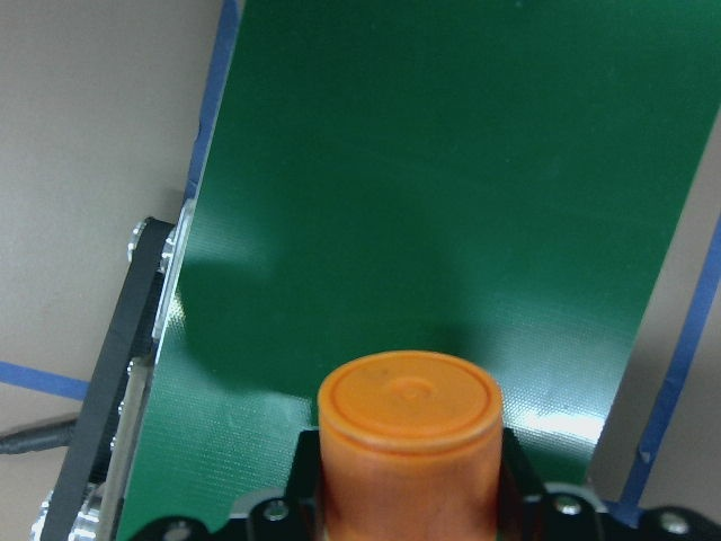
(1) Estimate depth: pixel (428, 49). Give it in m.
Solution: The camera is 0.160 m from pixel (428, 49).
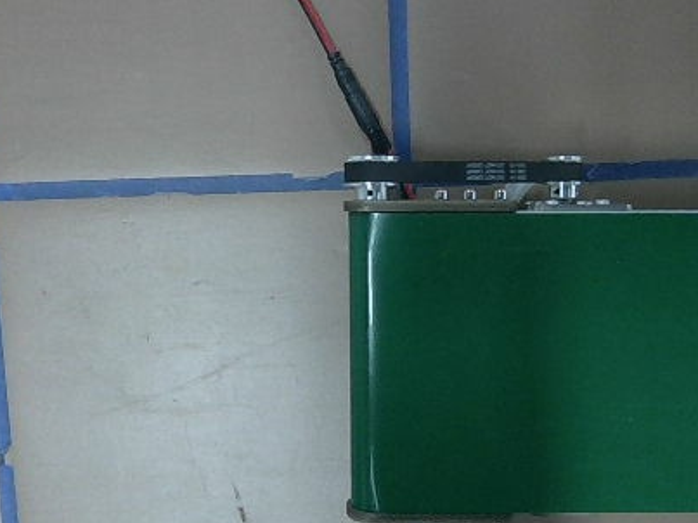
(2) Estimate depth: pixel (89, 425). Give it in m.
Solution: The camera is 0.461 m from pixel (89, 425).
